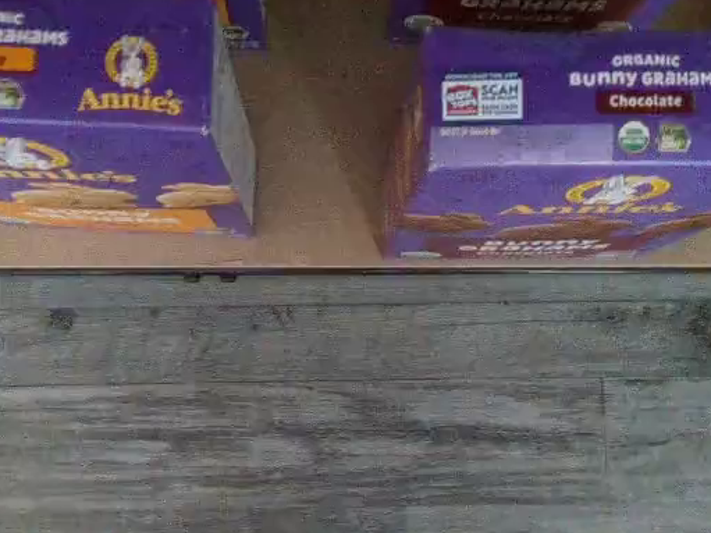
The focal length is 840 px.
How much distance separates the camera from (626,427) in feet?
1.712

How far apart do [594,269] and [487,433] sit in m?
0.121

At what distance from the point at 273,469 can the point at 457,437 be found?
4.50 inches

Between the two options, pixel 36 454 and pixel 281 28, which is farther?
pixel 36 454

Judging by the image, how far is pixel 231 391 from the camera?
20.26 inches

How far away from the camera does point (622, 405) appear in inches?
20.62

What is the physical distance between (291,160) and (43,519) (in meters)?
0.260

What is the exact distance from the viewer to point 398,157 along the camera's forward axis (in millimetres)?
346

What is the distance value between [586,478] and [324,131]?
26.3cm

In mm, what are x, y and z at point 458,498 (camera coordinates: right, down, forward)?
(63, 141, 511)

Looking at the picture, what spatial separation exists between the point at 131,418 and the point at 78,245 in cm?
11.9

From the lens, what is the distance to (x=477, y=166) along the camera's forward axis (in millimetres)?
263

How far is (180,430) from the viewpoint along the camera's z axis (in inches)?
20.08

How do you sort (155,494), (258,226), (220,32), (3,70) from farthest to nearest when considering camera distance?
(155,494) > (258,226) > (220,32) > (3,70)

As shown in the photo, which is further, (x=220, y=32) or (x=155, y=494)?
(x=155, y=494)

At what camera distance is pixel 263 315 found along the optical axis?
52.2cm

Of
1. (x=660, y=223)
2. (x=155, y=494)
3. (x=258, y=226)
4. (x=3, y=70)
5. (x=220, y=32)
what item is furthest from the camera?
(x=155, y=494)

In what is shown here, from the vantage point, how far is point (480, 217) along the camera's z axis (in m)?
0.335

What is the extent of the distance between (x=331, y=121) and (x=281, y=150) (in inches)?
1.29

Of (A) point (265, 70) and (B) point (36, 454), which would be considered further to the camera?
(B) point (36, 454)

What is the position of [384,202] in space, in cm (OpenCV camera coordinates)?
(1.5, -3.3, 43.1)

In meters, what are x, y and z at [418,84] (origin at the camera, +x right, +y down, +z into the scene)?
(0.021, -0.061, 0.281)

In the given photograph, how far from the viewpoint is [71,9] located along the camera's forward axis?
0.862 feet
